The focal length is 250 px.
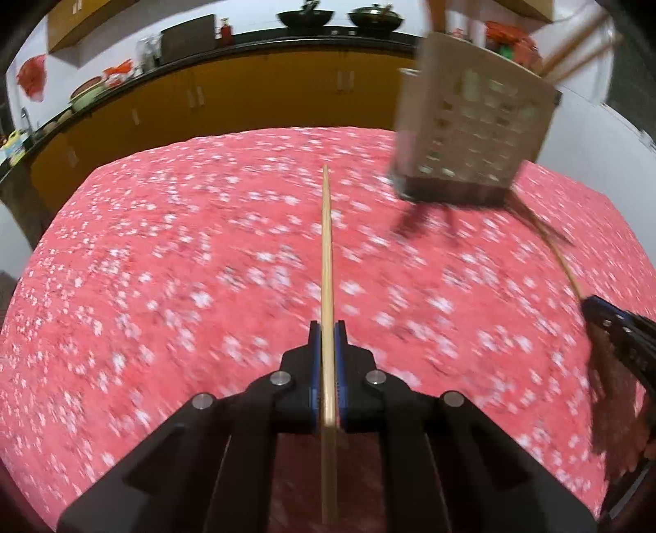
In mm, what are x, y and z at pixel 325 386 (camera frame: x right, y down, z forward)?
(-1, 46, 90)

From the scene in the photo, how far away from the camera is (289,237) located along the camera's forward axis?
0.174m

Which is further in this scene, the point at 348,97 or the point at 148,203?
the point at 348,97

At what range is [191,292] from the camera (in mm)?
143

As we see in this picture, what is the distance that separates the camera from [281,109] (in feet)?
3.572

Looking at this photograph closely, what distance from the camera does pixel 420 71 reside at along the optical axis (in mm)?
125

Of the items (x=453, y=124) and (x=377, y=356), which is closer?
(x=377, y=356)

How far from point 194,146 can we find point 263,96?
1.023 m

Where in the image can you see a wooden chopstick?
(326, 245)

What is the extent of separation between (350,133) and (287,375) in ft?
0.974

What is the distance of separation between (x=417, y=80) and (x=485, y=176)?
0.356 feet

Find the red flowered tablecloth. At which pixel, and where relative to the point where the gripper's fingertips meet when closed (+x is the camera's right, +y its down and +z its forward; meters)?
(163,267), offset (-0.118, -0.035, 0.024)

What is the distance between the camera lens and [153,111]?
36.42 inches

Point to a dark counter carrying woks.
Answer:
(301, 42)

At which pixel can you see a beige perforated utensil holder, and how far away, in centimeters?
[471,135], 15.3 centimeters

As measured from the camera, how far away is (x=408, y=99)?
0.511 ft

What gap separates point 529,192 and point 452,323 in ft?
0.849

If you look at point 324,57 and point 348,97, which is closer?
point 324,57

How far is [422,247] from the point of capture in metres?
0.171

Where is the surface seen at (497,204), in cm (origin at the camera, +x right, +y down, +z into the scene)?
(17.6, -6.5, 21.2)

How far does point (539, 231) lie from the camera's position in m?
0.194
